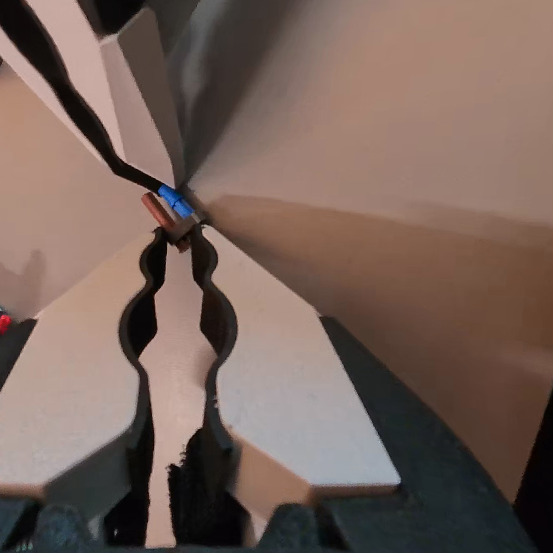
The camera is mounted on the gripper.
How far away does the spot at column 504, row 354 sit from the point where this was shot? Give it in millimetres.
135 mm

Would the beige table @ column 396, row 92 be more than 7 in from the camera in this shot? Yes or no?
no

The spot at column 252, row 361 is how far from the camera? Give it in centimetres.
8.5 cm

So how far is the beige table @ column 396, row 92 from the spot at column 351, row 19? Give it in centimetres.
2.6 cm

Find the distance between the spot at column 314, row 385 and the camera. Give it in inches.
3.2 in

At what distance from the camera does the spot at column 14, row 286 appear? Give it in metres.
0.171 m

